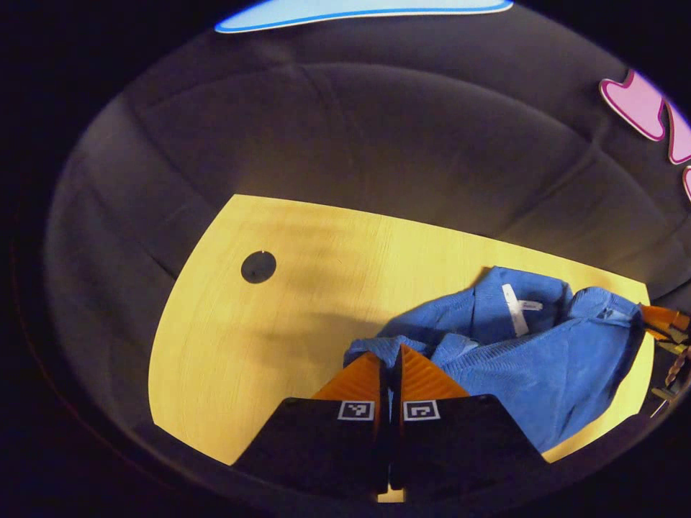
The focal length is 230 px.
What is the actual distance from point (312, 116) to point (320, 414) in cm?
27.8

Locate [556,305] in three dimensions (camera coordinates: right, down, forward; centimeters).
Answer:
(32.8, 8.4, 24.3)

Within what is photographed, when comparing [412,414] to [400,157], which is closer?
[412,414]

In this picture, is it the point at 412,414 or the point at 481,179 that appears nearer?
the point at 412,414

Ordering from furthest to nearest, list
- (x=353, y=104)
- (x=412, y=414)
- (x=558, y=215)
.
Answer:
(x=558, y=215)
(x=353, y=104)
(x=412, y=414)

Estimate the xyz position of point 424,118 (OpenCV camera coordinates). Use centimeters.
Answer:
(6.9, -15.9, 17.8)

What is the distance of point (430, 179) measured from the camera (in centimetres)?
25.6

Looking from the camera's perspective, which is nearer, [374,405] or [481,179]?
[374,405]

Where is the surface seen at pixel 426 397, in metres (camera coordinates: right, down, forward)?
(0.032, 0.068, 0.078)

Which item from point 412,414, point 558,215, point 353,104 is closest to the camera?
point 412,414

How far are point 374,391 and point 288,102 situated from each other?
0.288 m

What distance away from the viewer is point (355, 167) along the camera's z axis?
0.885ft

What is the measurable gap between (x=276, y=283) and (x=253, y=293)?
0.038 meters

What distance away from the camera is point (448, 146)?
0.201 meters

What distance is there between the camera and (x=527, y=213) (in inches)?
9.73

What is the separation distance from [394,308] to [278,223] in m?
0.240

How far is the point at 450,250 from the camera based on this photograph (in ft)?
1.069

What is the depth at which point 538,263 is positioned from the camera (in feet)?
1.010

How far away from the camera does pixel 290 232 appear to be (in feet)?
1.178

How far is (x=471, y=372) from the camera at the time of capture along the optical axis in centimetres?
17.8

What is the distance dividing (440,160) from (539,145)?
12.0 cm

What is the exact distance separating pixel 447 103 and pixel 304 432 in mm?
273

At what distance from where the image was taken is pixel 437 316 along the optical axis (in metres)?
0.265
